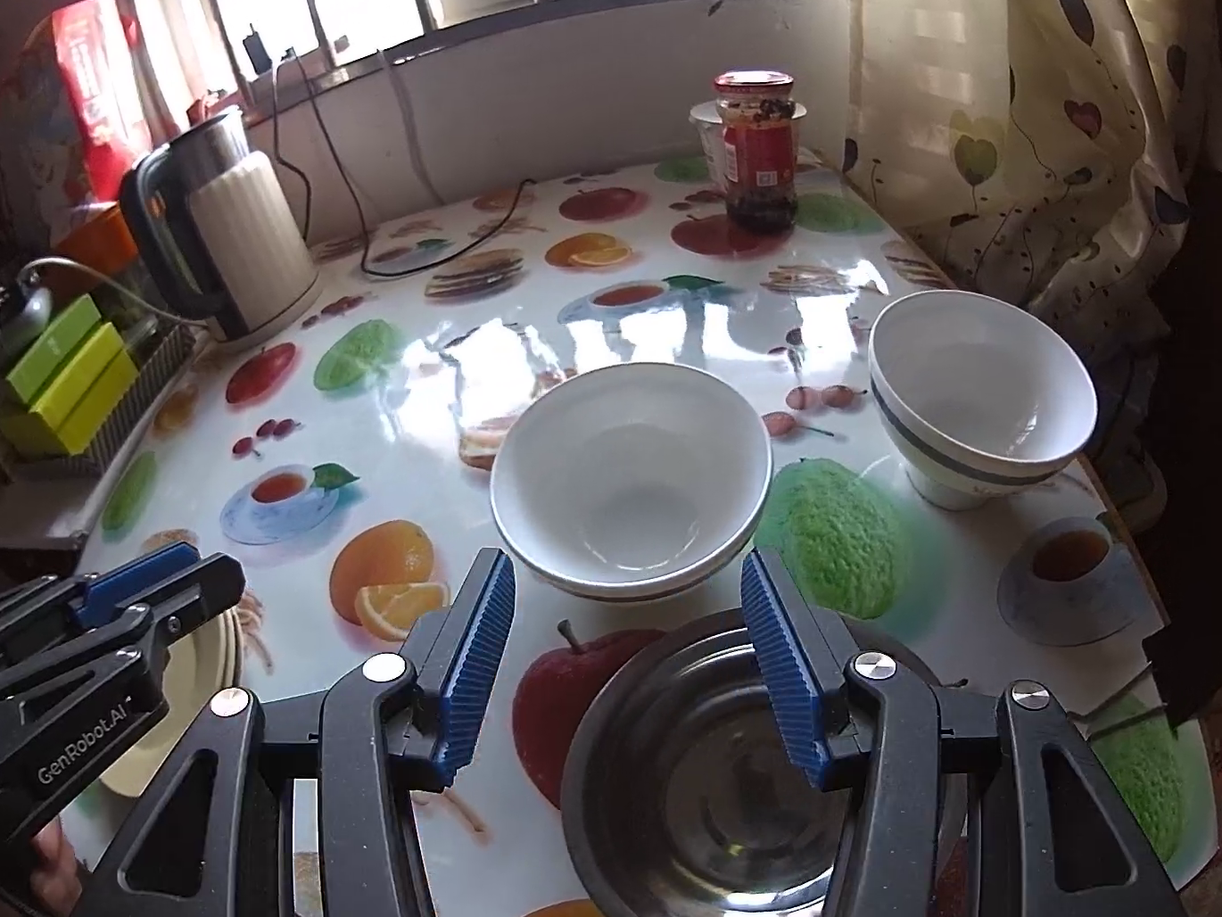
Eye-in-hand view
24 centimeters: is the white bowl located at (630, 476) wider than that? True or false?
False
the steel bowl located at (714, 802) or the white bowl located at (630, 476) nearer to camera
The steel bowl
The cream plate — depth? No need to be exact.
Approx. 20 centimeters
